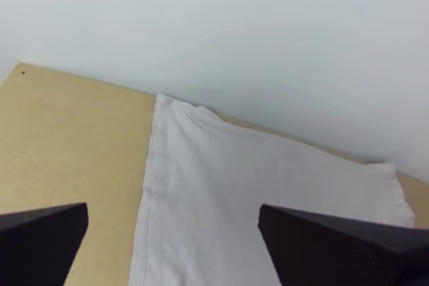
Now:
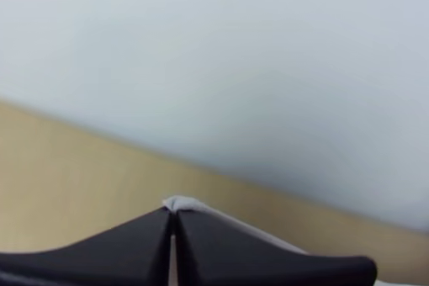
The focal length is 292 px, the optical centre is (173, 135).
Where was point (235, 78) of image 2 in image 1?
[202, 41]
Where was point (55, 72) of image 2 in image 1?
[76, 43]
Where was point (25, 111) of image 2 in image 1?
[53, 72]
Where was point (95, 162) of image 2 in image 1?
[108, 103]
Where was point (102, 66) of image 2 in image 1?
[110, 37]
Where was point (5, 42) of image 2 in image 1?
[36, 24]
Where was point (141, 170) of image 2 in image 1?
[140, 107]
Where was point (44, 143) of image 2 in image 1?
[71, 93]
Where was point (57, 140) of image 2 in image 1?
[80, 90]
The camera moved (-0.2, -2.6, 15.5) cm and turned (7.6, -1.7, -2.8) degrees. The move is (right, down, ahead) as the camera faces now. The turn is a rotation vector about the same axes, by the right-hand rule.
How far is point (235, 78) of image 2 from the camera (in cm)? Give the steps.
Match in image 1: (202, 41)
Lens distortion: too large to triangulate
Depth by eye ≈ 32.2 cm
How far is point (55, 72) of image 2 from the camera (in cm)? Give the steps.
Match in image 1: (76, 43)
Lens distortion: too large to triangulate
Depth by eye ≈ 33.3 cm
